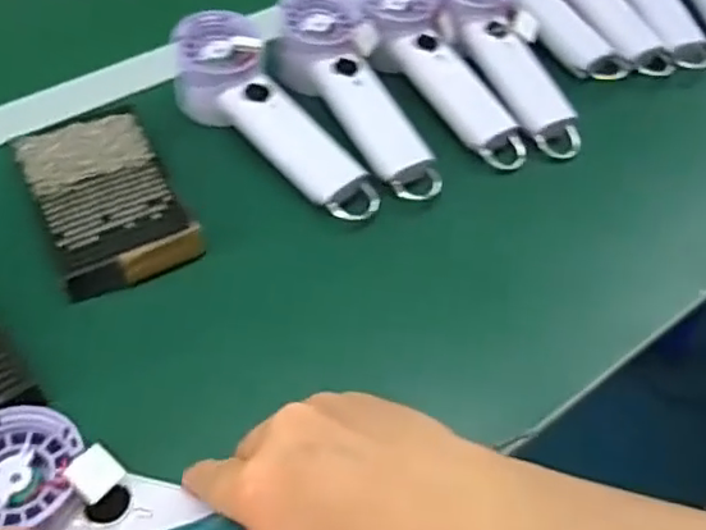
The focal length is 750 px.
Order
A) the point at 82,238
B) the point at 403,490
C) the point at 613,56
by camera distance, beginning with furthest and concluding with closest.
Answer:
1. the point at 613,56
2. the point at 82,238
3. the point at 403,490

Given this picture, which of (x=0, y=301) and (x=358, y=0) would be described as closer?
(x=0, y=301)

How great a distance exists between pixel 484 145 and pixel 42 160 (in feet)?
1.031

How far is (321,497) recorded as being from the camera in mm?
284

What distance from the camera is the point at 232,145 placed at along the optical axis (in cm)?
55.6

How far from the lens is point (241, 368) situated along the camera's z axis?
0.564 m

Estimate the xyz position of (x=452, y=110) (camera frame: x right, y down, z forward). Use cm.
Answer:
(7.7, -11.9, 57.0)

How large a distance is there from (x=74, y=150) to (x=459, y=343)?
316 mm

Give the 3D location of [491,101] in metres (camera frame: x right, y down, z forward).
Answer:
(0.108, -0.127, 0.570)

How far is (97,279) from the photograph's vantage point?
0.480 meters

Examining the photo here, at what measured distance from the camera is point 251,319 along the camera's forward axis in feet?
1.839

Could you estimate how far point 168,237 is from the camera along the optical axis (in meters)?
0.492

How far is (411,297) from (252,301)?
11.8 cm

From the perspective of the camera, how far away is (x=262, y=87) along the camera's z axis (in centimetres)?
55.2

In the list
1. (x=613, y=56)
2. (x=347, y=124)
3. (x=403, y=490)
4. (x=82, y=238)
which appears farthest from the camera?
(x=613, y=56)

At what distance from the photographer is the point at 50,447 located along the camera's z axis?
0.380 metres

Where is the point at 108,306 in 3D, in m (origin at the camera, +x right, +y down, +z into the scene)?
(-0.165, 0.028, 0.520)

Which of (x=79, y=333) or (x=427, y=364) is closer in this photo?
(x=79, y=333)

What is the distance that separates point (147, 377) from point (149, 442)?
4.8cm

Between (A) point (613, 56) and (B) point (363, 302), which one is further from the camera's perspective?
(A) point (613, 56)

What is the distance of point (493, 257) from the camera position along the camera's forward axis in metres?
0.577

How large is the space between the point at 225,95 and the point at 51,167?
129 mm

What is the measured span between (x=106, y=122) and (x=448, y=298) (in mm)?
283
